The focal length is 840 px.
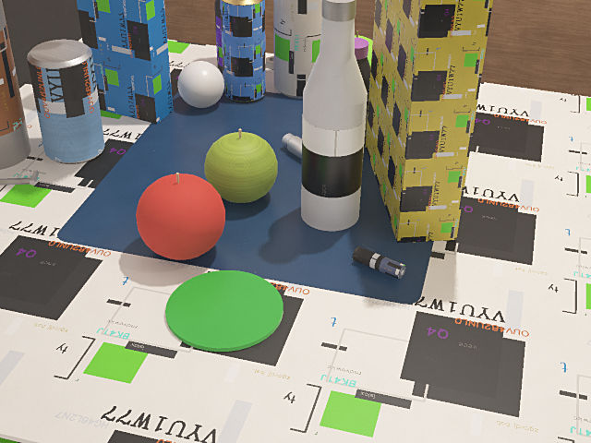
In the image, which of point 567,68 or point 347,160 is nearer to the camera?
point 347,160

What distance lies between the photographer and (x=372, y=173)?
933 millimetres

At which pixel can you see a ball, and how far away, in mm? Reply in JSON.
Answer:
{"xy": [200, 84], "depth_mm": 1012}

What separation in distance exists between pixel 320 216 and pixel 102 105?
356 millimetres

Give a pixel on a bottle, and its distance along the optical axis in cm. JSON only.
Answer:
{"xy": [333, 125], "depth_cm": 77.3}

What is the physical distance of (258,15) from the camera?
39.30 inches

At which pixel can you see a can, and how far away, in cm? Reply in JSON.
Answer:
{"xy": [66, 101], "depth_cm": 89.1}

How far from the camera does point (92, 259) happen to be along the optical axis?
31.60 inches

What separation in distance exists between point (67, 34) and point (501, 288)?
2.259 metres

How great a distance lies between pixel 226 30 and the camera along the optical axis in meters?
1.009

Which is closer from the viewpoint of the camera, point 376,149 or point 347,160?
point 347,160

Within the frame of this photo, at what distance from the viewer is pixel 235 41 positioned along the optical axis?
3.316 feet

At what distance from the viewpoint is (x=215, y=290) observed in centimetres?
76.2

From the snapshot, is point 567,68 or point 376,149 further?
point 567,68

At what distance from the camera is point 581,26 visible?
50.12 inches

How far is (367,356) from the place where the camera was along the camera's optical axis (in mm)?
701

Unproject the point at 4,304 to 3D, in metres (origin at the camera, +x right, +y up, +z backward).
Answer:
(-0.256, -0.073, -0.750)

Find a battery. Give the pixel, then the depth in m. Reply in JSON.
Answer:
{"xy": [379, 262], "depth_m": 0.784}

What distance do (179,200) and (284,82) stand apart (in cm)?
35.4

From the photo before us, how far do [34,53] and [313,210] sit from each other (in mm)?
335

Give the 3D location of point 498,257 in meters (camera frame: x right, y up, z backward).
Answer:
(0.196, -0.034, -0.813)
